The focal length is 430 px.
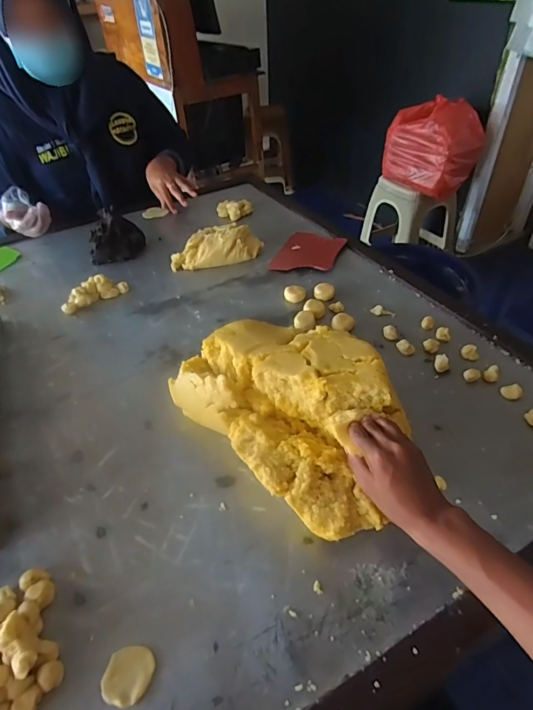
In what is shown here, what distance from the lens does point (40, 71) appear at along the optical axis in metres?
0.97

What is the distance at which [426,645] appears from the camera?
1.325 feet

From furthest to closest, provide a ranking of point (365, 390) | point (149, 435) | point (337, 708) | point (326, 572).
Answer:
point (149, 435) → point (365, 390) → point (326, 572) → point (337, 708)

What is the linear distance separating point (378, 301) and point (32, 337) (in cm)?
64.0

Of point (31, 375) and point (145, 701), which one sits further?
point (31, 375)

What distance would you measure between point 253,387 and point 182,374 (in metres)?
0.10

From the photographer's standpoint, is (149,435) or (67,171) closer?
(149,435)

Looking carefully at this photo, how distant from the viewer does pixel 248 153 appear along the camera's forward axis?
225.8 centimetres

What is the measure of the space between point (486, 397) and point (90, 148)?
1071mm

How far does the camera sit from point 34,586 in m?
0.45

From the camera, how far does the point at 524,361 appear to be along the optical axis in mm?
668

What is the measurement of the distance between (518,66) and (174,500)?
6.621 feet

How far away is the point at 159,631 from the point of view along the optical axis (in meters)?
0.43

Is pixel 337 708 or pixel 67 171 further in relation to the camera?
pixel 67 171

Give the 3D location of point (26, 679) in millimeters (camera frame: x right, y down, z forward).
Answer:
(-221, 299, 395)

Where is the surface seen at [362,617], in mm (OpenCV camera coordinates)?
(96, 264, 431)

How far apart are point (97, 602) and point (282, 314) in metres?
0.54

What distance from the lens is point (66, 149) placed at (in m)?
1.08

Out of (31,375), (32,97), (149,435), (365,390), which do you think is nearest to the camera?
(365,390)

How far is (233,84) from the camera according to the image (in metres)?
2.00

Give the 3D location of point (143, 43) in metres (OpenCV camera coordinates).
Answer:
(-0.546, -1.384, 1.905)

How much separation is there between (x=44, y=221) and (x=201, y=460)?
734 millimetres

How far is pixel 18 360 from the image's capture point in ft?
2.40
